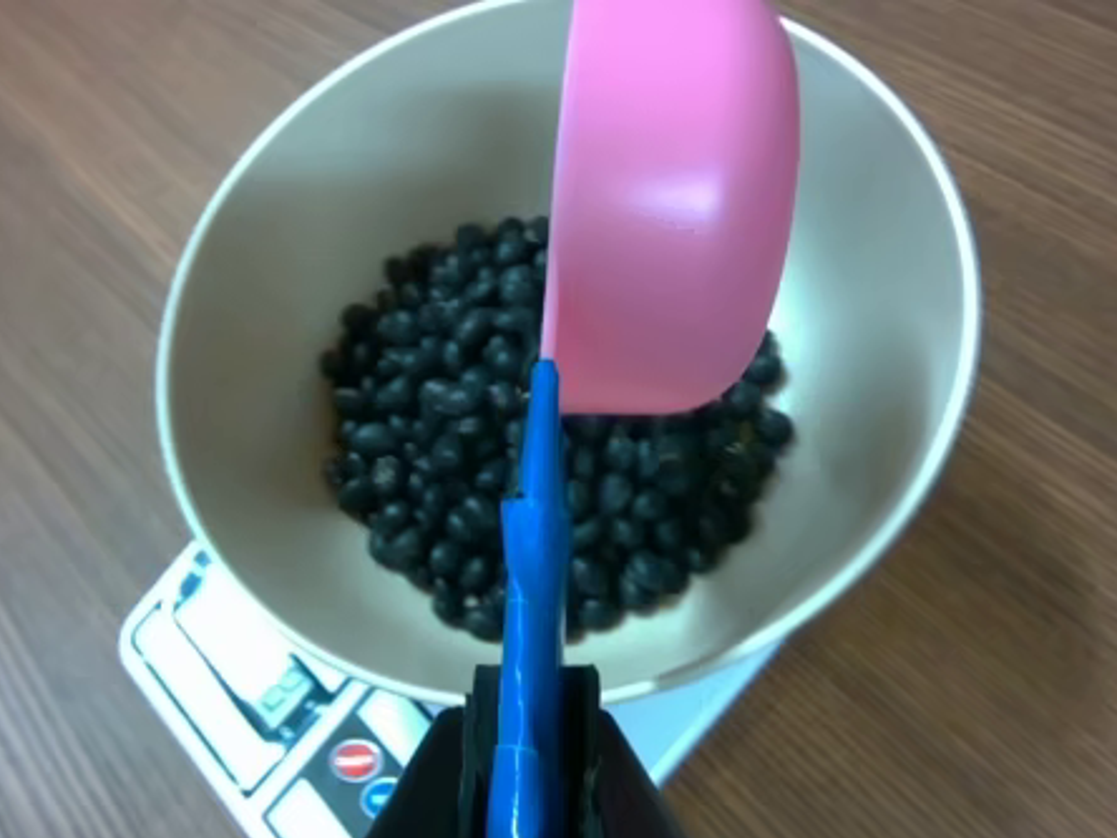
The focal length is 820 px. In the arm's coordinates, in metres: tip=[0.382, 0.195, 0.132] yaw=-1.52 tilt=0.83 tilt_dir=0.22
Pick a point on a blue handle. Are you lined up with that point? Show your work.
Blue handle: at (524, 791)
Spot straight below the gripper: (528, 750)
Offset right in the image: about 0.004 m
Offset up in the image: about -0.004 m
Image right, in the arm's axes = (cos(yaw), sin(yaw)) = (cos(-1.52), sin(-1.52)) = (0.051, -0.999)
Image up, in the arm's axes = (-sin(yaw), cos(yaw)) = (0.999, 0.051)
Move = offset right * image right + offset up * image up = 0.004 * (0.051, -0.999) + (-0.004) * (0.999, 0.051) = (-0.004, -0.004) m
Goal = tip + move = (0.382, 0.195) + (-0.004, -0.004) = (0.378, 0.191) m
Distance to move = sqrt((-0.004)^2 + (-0.004)^2) = 0.006 m
Lined up (within 0.02 m)? 0.006 < 0.02, so yes
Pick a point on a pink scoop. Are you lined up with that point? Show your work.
Pink scoop: at (680, 109)
Spot straight below the gripper: (528, 750)
Offset right in the image: about 0.022 m
Offset up in the image: about 0.084 m
Image right, in the arm's axes = (cos(yaw), sin(yaw)) = (cos(-1.52), sin(-1.52)) = (0.051, -0.999)
Image up, in the arm's axes = (-sin(yaw), cos(yaw)) = (0.999, 0.051)
Move = offset right * image right + offset up * image up = 0.022 * (0.051, -0.999) + 0.084 * (0.999, 0.051) = (0.085, -0.018) m
Goal = tip + move = (0.382, 0.195) + (0.085, -0.018) = (0.467, 0.177) m
Distance to move = sqrt(0.085^2 + (-0.018)^2) = 0.087 m
Lined up (within 0.02 m)? 0.087 >= 0.02, so no
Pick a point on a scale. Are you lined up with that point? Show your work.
Scale: at (300, 741)
Spot straight below the gripper: (528, 750)
Offset right in the image: about -0.090 m
Offset up in the image: about 0.008 m
Image right, in the arm's axes = (cos(yaw), sin(yaw)) = (cos(-1.52), sin(-1.52)) = (0.051, -0.999)
Image up, in the arm's axes = (-sin(yaw), cos(yaw)) = (0.999, 0.051)
Move = offset right * image right + offset up * image up = -0.090 * (0.051, -0.999) + 0.008 * (0.999, 0.051) = (0.003, 0.090) m
Goal = tip + move = (0.382, 0.195) + (0.003, 0.090) = (0.385, 0.285) m
Distance to move = sqrt(0.003^2 + 0.090^2) = 0.090 m
Lined up (within 0.02 m)? 0.090 >= 0.02, so no
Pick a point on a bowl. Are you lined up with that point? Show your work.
Bowl: at (406, 152)
Spot straight below the gripper: (528, 750)
Offset right in the image: about -0.046 m
Offset up in the image: about 0.153 m
Image right, in the arm's axes = (cos(yaw), sin(yaw)) = (cos(-1.52), sin(-1.52)) = (0.051, -0.999)
Image up, in the arm's axes = (-sin(yaw), cos(yaw)) = (0.999, 0.051)
Move = offset right * image right + offset up * image up = -0.046 * (0.051, -0.999) + 0.153 * (0.999, 0.051) = (0.151, 0.054) m
Goal = tip + move = (0.382, 0.195) + (0.151, 0.054) = (0.533, 0.249) m
Distance to move = sqrt(0.151^2 + 0.054^2) = 0.160 m
Lined up (within 0.02 m)? 0.160 >= 0.02, so no
